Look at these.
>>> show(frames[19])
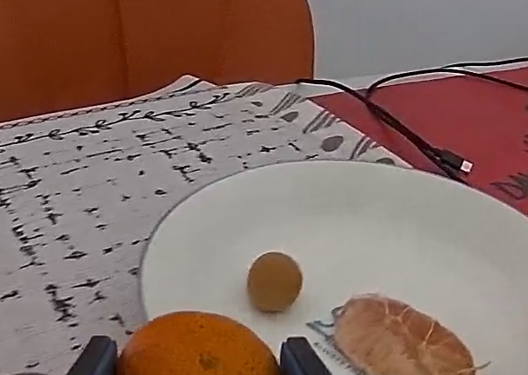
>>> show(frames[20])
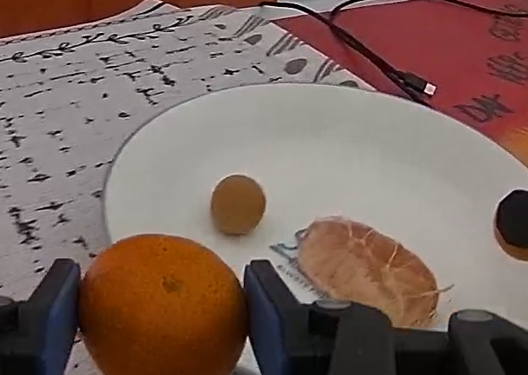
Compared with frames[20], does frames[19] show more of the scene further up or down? up
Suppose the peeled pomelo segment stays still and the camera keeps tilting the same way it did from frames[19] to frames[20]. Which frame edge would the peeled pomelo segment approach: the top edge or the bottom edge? the top edge
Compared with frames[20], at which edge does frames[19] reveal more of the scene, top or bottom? top
